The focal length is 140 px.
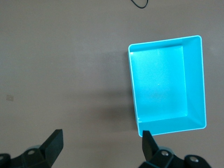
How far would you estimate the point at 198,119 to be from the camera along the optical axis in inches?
19.75

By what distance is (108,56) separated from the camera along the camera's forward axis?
0.541 meters

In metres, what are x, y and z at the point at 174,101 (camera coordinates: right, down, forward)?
(0.255, 0.071, 0.559)

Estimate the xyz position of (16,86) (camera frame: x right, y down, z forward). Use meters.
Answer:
(-0.395, 0.009, 0.552)

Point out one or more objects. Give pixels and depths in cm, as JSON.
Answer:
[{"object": "box", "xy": [195, 84], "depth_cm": 49.1}]

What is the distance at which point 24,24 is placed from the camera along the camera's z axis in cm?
52.6

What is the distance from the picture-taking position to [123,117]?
0.567 meters

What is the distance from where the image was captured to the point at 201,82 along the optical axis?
0.462m

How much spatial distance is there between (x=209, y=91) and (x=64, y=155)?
67.4cm

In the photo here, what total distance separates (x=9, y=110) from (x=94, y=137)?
37.4 cm

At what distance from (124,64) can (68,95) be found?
0.260 m

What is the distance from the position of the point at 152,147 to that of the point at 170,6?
0.575 m

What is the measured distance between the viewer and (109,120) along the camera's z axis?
56.8 centimetres

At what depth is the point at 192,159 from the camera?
0.095 metres

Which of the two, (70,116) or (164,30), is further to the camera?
(70,116)

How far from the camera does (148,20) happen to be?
0.527 metres

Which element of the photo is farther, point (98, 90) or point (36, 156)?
point (98, 90)

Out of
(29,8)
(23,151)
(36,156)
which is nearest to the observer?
(36,156)
